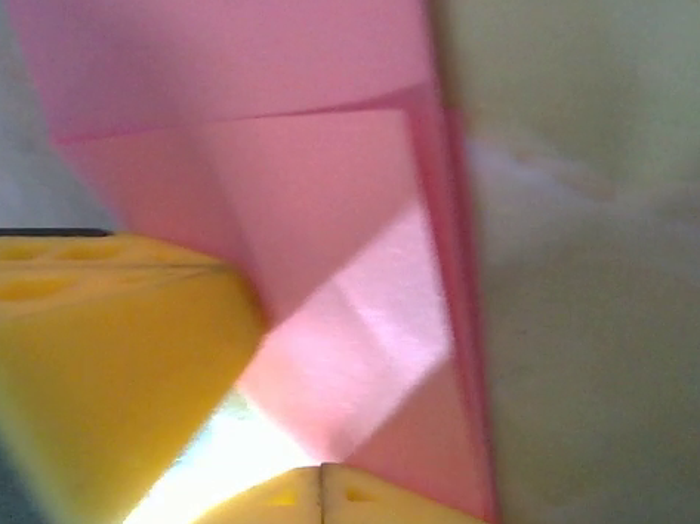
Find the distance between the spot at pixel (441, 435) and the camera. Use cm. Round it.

8 cm

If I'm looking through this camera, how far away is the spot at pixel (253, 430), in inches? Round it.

4 in

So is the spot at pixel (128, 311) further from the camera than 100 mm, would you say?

No

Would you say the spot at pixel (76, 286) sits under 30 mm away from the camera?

No

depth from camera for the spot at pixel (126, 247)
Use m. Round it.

0.10 m

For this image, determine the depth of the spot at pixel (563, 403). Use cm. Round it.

6 cm

